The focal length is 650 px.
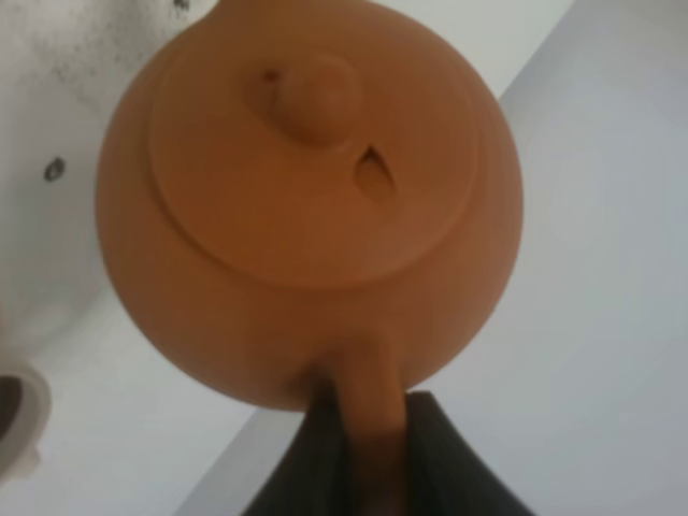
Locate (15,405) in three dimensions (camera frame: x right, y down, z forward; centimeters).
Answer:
(-9.4, 4.2, 18.8)

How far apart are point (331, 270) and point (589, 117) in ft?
1.471

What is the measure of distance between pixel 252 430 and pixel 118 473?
0.134 metres

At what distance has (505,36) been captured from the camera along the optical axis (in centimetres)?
45.2

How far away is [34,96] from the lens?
18.0cm

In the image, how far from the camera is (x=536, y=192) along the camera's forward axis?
50.5 cm

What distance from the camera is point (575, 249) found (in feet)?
1.616

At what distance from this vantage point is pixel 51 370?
0.248 metres

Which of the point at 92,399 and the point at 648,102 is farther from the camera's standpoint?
the point at 648,102

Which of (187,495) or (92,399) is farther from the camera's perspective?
(187,495)

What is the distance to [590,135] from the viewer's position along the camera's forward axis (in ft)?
1.653

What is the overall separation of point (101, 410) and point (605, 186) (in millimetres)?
385

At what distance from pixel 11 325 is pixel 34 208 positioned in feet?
0.146

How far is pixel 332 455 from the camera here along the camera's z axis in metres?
0.087

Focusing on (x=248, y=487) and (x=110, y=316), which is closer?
(x=110, y=316)

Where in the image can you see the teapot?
(313,183)

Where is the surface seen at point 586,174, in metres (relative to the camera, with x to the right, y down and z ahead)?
(0.182, -0.064, 0.500)

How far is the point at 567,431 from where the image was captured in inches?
18.53
